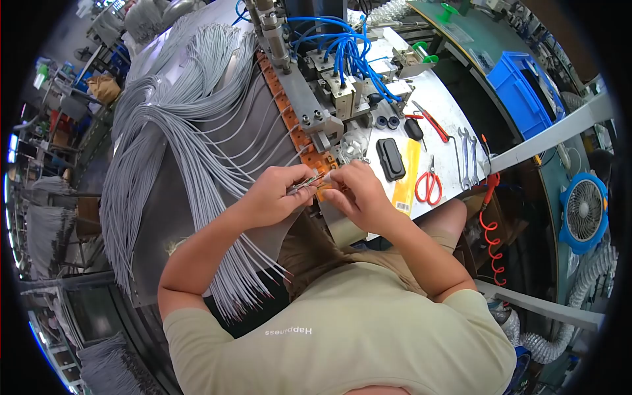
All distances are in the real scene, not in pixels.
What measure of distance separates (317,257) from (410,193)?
0.300 metres

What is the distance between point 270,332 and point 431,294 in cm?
29.7

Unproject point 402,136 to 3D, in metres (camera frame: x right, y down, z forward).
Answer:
(0.232, -0.169, 0.486)

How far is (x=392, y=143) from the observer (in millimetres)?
459

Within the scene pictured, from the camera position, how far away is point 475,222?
0.852m

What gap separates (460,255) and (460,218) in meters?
0.377

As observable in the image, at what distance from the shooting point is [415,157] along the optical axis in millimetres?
475

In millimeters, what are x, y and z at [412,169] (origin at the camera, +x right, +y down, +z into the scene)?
(248, -79, 473)

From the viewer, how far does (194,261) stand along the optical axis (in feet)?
0.902

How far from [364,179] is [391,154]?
0.217 metres

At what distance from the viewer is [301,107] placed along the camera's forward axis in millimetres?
296

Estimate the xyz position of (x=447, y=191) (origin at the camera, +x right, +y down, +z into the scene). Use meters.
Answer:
(0.355, -0.025, 0.462)

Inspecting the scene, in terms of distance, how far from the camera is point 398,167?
449 millimetres

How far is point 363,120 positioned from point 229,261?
46.0 centimetres

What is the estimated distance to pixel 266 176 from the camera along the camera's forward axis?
268 mm

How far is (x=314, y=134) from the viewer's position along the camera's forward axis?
1.106ft

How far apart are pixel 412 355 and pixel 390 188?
378mm

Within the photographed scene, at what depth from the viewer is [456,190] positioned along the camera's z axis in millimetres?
459
